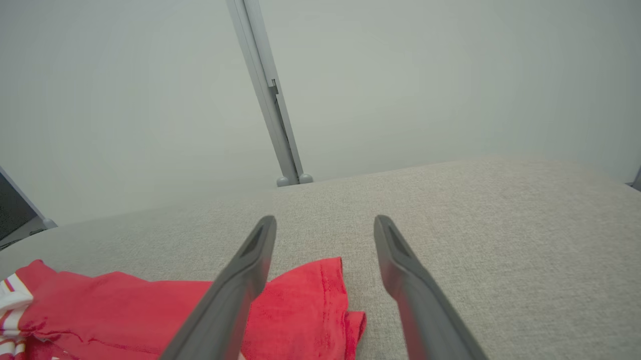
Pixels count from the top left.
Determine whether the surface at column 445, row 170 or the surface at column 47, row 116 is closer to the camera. The surface at column 445, row 170.
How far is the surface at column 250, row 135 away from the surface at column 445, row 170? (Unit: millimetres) 527 millimeters.
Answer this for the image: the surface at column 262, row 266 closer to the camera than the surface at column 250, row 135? Yep.
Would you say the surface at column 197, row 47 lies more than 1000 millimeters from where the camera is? Nope.
